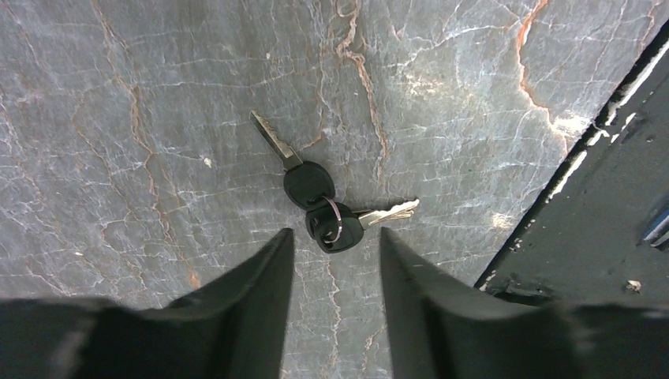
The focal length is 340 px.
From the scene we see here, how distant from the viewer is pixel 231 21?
0.410ft

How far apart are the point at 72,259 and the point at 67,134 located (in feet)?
0.28

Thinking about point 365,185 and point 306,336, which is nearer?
point 365,185

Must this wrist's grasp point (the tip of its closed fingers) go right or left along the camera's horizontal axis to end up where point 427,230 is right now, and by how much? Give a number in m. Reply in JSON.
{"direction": "right", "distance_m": 0.048}

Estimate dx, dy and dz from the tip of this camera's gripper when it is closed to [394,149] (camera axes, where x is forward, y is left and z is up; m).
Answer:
(0.005, -0.026, 0.037)

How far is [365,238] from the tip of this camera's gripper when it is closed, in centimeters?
3.9

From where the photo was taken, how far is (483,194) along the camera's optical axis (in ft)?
0.55

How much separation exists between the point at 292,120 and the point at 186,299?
0.09 m

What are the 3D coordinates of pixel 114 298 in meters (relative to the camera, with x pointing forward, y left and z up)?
(0.216, 0.144, -0.069)

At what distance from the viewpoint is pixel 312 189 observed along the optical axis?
0.526 feet

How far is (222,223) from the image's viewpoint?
180 millimetres

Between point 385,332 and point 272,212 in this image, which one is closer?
point 272,212

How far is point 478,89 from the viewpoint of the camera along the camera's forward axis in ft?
0.46

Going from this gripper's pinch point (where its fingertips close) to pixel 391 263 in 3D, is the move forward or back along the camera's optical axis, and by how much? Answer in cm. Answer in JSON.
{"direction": "back", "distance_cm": 4.6}

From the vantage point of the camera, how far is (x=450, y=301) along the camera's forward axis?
0.07 metres

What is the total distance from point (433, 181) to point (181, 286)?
16.2cm

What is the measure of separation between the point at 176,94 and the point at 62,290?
16.4 cm

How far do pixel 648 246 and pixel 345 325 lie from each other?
17.9cm

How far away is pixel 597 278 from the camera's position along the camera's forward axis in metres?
0.20

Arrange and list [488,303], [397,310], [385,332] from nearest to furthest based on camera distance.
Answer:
[488,303]
[397,310]
[385,332]

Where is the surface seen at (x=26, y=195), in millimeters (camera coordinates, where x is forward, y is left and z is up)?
(170, 158, -2)

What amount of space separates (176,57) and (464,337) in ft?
0.45

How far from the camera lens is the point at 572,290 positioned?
202 millimetres

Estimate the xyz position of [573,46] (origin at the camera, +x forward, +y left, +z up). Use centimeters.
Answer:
(12.9, -8.9, 5.5)

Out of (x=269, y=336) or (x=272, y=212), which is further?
(x=272, y=212)

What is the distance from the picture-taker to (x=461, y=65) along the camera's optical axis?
0.437 ft

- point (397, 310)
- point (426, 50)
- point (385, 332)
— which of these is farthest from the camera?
point (385, 332)
